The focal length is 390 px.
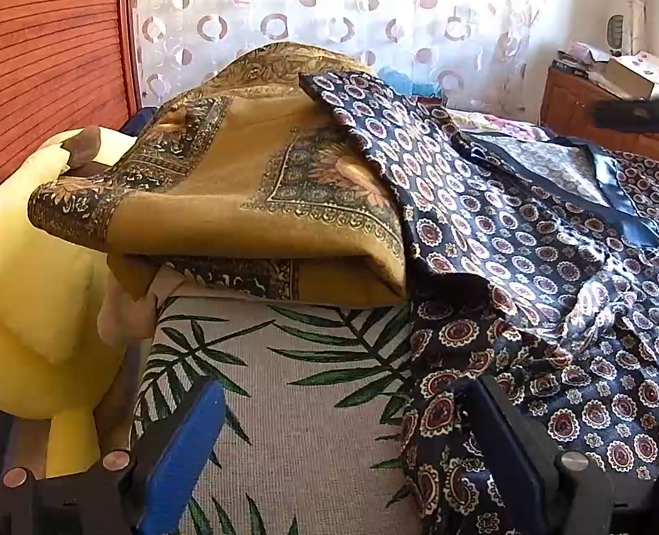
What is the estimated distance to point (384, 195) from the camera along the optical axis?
0.177 meters

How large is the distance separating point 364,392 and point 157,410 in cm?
8.1

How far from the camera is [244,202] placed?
6.24 inches

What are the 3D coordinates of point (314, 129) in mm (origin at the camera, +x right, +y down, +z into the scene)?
(-9, -80, 216)

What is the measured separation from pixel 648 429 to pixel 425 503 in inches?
4.47

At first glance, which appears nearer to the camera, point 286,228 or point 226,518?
point 226,518

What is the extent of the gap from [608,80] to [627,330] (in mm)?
1971

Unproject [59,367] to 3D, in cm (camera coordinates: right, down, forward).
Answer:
(-23.3, 8.2, 26.7)

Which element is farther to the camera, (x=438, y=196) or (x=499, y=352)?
(x=438, y=196)

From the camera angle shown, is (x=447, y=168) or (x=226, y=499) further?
(x=447, y=168)

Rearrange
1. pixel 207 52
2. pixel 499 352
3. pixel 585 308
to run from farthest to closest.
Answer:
pixel 207 52, pixel 585 308, pixel 499 352

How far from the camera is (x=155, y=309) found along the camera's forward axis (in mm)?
183

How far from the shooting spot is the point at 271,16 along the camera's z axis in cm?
158.7

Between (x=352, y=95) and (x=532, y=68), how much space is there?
2.159 m

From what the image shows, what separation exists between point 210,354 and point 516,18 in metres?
2.227

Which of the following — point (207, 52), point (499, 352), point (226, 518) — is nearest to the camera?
point (226, 518)

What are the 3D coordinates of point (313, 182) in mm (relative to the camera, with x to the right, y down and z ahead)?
(-7, -38, 172)

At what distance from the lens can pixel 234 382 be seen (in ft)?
0.474

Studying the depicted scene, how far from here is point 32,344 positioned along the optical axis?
0.785 ft

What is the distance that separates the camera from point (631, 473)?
0.105m

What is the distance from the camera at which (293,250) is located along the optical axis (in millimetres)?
152

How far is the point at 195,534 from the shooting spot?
98 millimetres

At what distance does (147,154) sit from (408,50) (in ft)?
6.283
